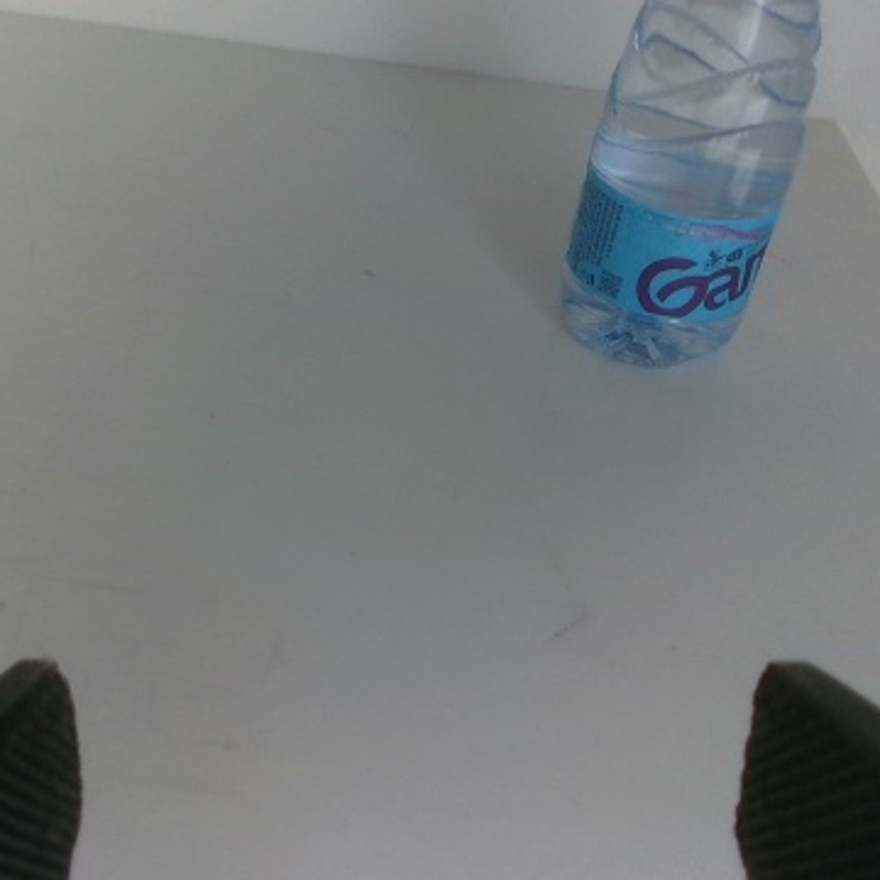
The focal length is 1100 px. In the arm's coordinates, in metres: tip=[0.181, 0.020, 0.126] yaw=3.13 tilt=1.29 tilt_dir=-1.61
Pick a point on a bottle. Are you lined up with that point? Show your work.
Bottle: pixel (697, 138)
Where the gripper would land if lowered straight down: below the image
Gap right in the image ≈ 0.101 m
Gap up in the image ≈ 0.259 m
Image right, in the arm's axes = (cos(yaw), sin(yaw)) = (cos(3.13), sin(3.13)) = (-1.000, 0.012)
Image up, in the arm's axes = (-sin(yaw), cos(yaw)) = (-0.012, -1.000)
Move = gap right * image right + gap up * image up = 0.101 * (-1.000, 0.012) + 0.259 * (-0.012, -1.000) = (-0.104, -0.258) m
Target = tip + move = (0.181, 0.020) + (-0.104, -0.258) = (0.077, -0.238) m
Length of the move = sqrt((-0.104)^2 + (-0.258)^2) = 0.278 m
Lined up (within 0.02 m)? 0.278 >= 0.02, so no
